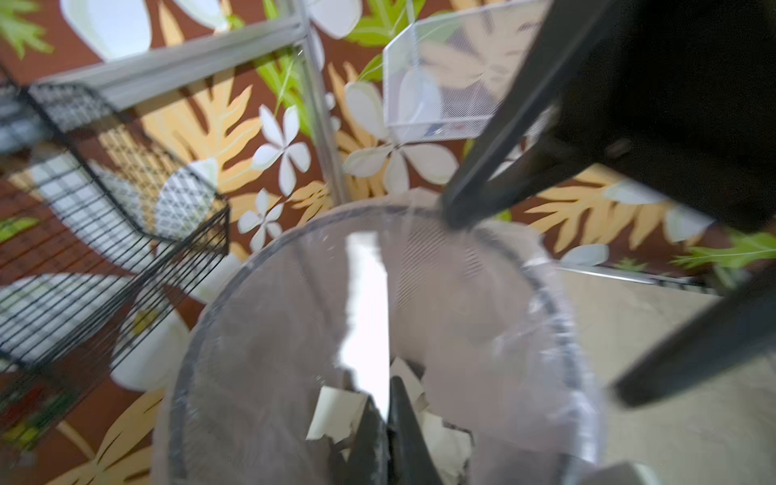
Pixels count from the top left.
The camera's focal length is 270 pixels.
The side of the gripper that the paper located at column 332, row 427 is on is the left.
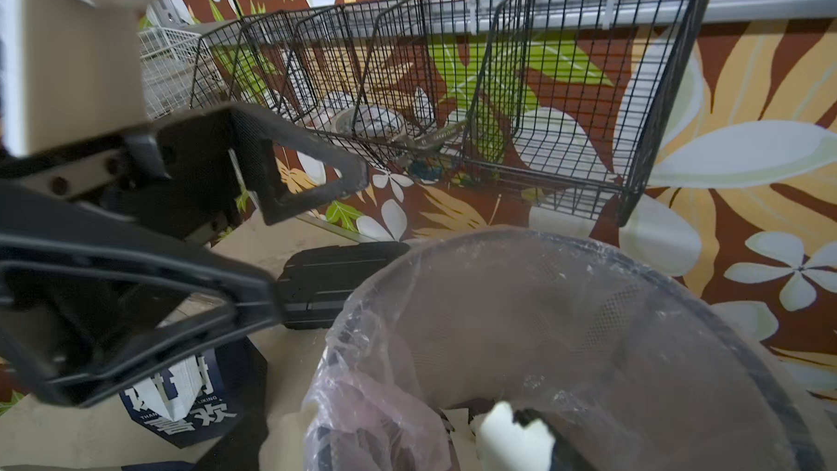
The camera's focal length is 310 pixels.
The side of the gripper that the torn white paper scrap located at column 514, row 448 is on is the right.
